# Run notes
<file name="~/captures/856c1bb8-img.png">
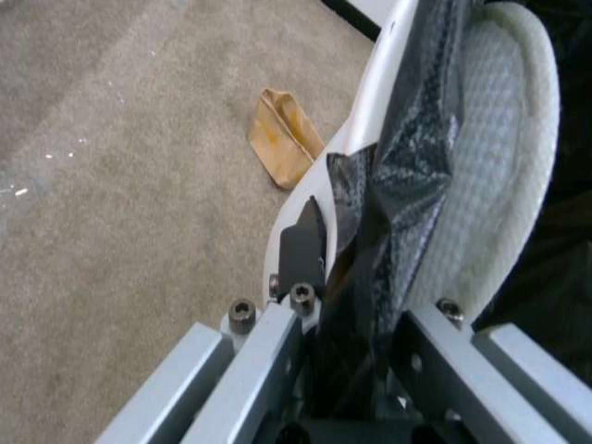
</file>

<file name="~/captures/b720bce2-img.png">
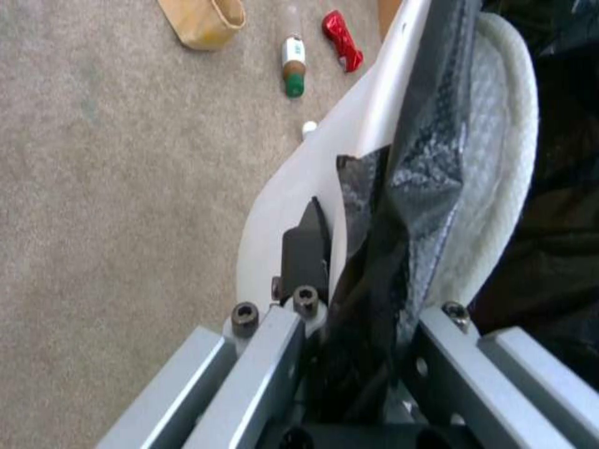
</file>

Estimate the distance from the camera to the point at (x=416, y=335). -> 86 millimeters
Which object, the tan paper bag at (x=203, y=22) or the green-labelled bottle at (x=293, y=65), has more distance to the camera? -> the green-labelled bottle
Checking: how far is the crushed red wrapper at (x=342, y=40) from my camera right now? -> 788 millimeters
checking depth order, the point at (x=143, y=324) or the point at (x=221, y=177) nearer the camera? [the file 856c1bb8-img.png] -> the point at (x=143, y=324)
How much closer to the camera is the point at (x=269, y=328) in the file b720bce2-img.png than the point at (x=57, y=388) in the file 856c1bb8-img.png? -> 240 millimeters
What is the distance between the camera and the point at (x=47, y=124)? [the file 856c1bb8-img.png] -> 442 millimeters
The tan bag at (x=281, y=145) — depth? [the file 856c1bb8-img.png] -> 609 millimeters
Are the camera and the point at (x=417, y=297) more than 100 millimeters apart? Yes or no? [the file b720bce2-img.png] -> no
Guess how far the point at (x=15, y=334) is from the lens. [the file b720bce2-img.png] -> 308 millimeters
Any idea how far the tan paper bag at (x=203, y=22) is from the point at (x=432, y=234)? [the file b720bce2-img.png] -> 538 millimeters
